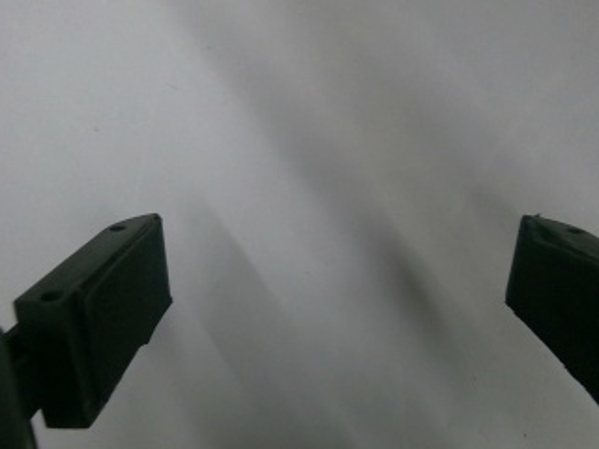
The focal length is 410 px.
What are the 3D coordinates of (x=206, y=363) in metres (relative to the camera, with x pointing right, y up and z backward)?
(-0.026, -0.040, -0.116)

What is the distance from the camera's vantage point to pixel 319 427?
0.379ft

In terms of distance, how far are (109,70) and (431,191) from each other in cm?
10.5

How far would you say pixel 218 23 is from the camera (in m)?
0.13

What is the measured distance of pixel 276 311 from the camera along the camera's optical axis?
11.9 cm

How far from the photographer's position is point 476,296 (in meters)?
0.12

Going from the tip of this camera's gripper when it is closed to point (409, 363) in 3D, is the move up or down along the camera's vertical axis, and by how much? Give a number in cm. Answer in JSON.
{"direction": "down", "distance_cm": 3.3}

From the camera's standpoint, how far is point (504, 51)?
133mm

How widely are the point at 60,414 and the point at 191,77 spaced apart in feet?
0.32

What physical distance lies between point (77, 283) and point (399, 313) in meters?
0.09

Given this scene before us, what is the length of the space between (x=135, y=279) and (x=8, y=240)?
62mm

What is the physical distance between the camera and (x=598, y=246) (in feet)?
0.25

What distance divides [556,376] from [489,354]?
2.2 centimetres

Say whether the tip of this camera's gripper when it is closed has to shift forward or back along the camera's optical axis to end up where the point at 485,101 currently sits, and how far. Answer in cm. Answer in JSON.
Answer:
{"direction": "forward", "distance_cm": 1.8}

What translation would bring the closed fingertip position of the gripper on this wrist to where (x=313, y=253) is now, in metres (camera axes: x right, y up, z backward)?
(-0.006, 0.000, -0.009)

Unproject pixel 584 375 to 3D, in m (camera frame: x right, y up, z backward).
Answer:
(0.053, -0.028, -0.075)

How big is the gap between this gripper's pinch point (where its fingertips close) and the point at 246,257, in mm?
27

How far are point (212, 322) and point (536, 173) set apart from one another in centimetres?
11.1

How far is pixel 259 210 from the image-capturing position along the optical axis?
0.400 ft

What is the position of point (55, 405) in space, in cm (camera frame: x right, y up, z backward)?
(-3.8, -2.8, -6.3)

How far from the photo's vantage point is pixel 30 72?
4.76 inches

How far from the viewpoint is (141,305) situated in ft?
0.27
